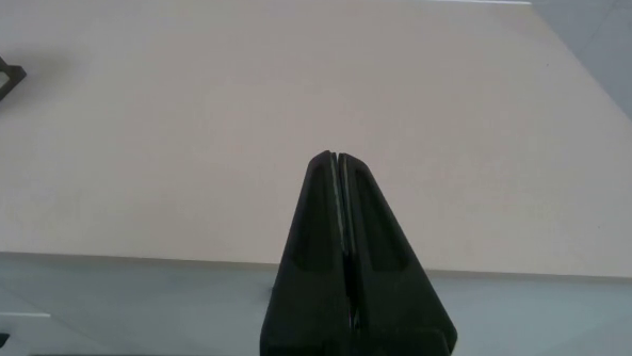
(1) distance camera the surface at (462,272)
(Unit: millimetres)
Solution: 320 millimetres
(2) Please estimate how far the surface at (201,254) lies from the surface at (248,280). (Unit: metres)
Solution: 0.061 metres
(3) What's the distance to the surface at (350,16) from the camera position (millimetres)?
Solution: 596 millimetres
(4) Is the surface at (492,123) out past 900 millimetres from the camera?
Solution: No
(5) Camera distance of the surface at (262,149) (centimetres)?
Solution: 39.6 centimetres
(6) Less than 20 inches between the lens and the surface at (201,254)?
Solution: Yes
